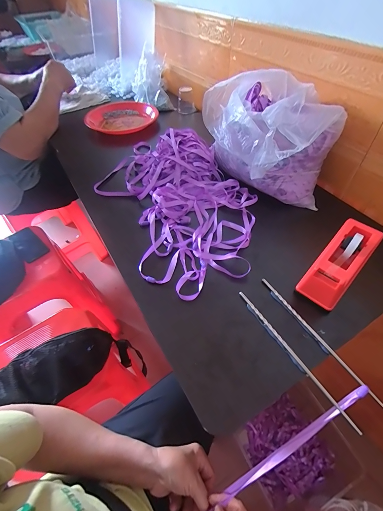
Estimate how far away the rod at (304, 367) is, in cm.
35.8
